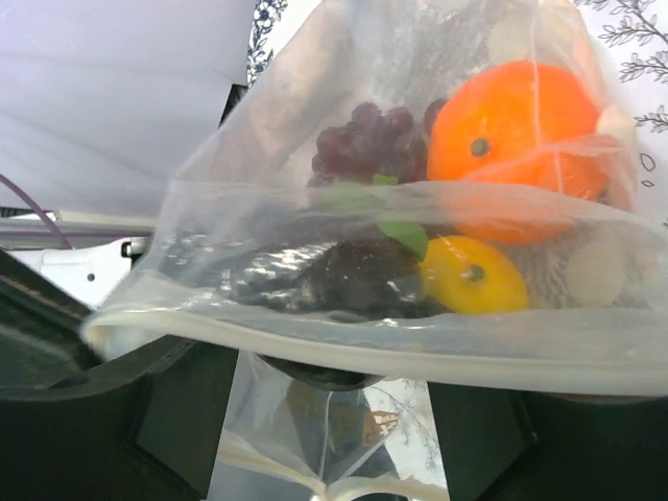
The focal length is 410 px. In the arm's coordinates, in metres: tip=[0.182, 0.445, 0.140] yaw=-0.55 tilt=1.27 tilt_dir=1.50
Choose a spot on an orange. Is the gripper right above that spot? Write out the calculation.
Orange: at (520, 109)
Going straight down, the gripper lands at: (522, 309)
Error right in the picture ≈ 0.046 m
Error up in the picture ≈ 0.074 m
Picture right, in the arm's axes = (cos(yaw), sin(yaw)) = (cos(-0.55), sin(-0.55)) = (0.853, -0.523)
Picture up, in the arm's axes = (-sin(yaw), cos(yaw)) = (0.523, 0.853)
Move = error right × picture right + error up × picture up = 0.046 × (0.853, -0.523) + 0.074 × (0.523, 0.853) = (0.078, 0.039) m
Goal = tip + move = (0.182, 0.445) + (0.078, 0.039) = (0.260, 0.484) m
Distance to move = √(0.078² + 0.039²) = 0.087 m
Lined up (within 0.02 m)? 0.087 ≥ 0.02, so no
